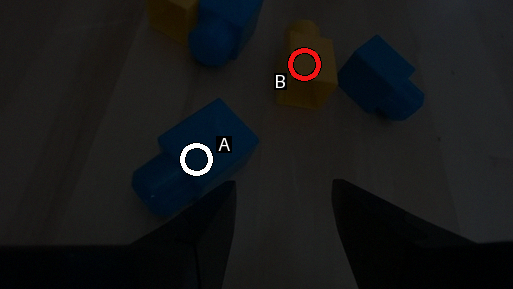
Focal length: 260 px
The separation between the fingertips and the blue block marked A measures 4.2 cm.
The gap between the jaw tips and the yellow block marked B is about 8.5 cm.
